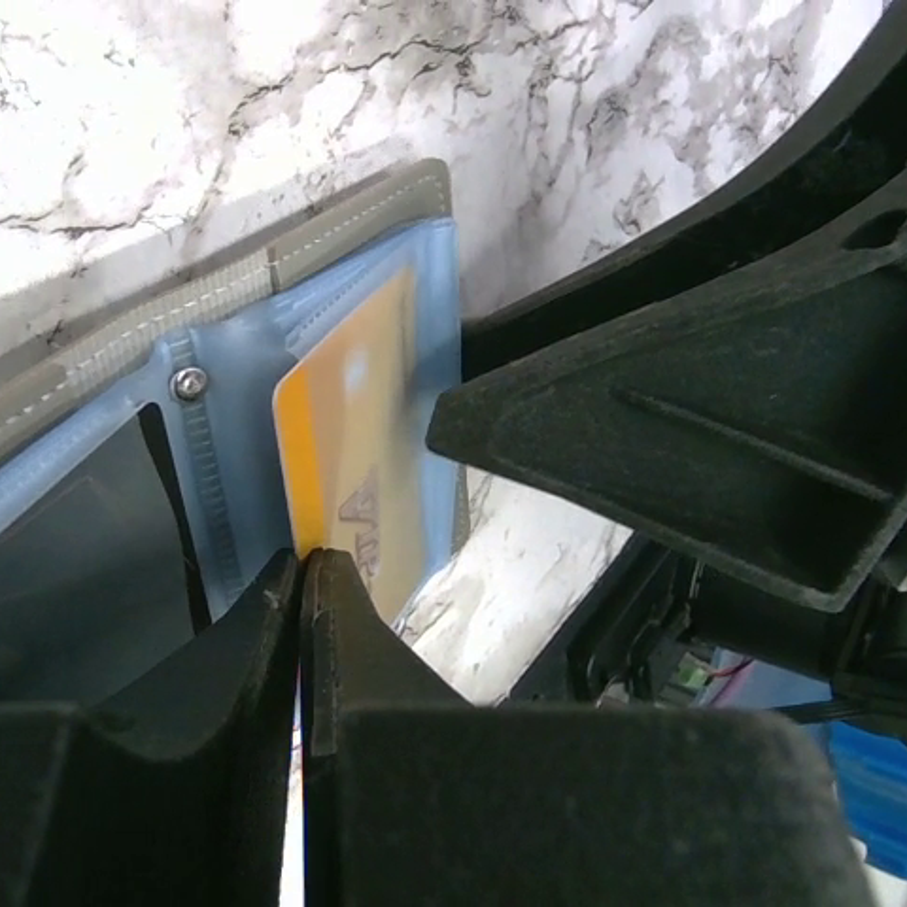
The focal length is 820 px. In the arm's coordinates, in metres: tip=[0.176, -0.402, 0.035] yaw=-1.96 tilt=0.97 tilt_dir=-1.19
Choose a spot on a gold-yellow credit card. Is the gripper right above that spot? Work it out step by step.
Gold-yellow credit card: at (341, 401)
Where the gripper would land: (218, 532)
Gap right in the picture ≈ 0.009 m
Gap up in the picture ≈ 0.028 m
Picture right, in the arm's axes = (cos(yaw), sin(yaw)) = (cos(-1.96), sin(-1.96)) = (-0.379, -0.925)
Picture up, in the arm's axes = (-sin(yaw), cos(yaw)) = (0.925, -0.379)
Move = gap right × picture right + gap up × picture up = 0.009 × (-0.379, -0.925) + 0.028 × (0.925, -0.379) = (0.022, -0.019) m
Target = tip + move = (0.176, -0.402) + (0.022, -0.019) = (0.198, -0.421) m
Distance to move = √(0.022² + (-0.019)²) = 0.029 m
Lined up (within 0.02 m)? 0.029 ≥ 0.02, so no
